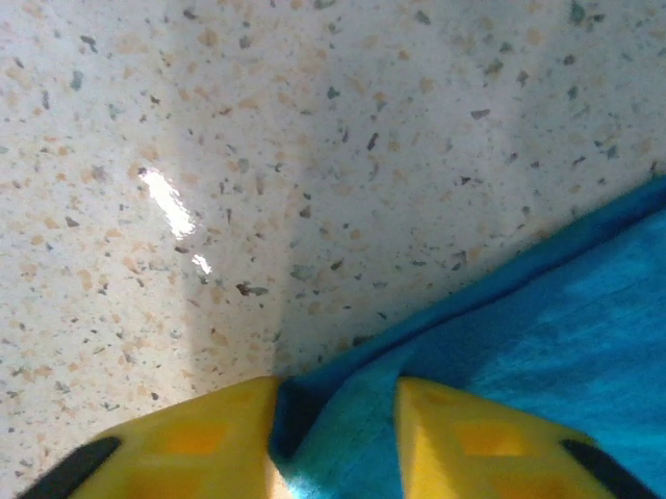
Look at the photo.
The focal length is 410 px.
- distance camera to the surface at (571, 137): 3 inches
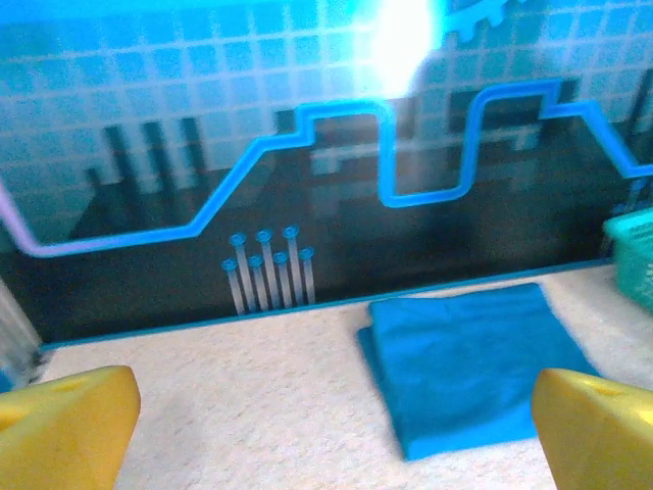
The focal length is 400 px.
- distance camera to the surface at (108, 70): 16 inches
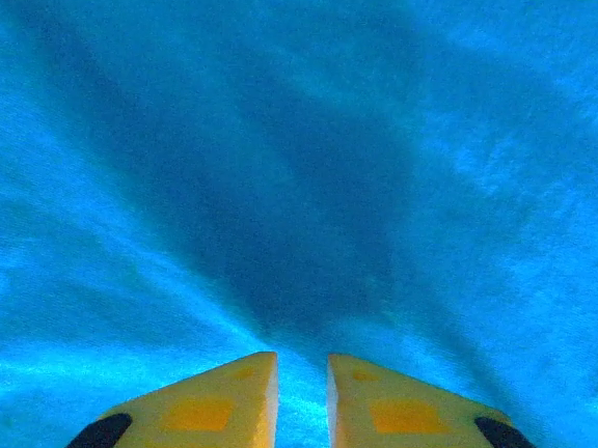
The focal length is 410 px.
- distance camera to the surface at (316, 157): 4 inches
